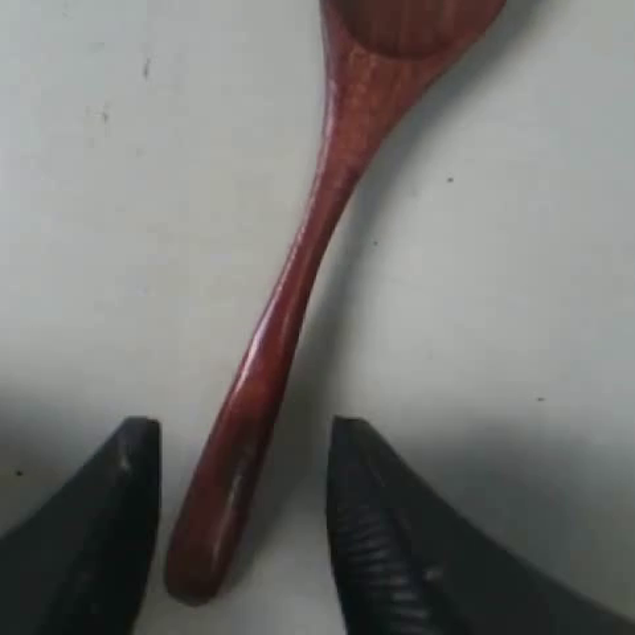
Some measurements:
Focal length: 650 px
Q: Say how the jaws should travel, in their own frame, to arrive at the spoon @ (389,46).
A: Right by 1in, up by 3in, forward by 2in
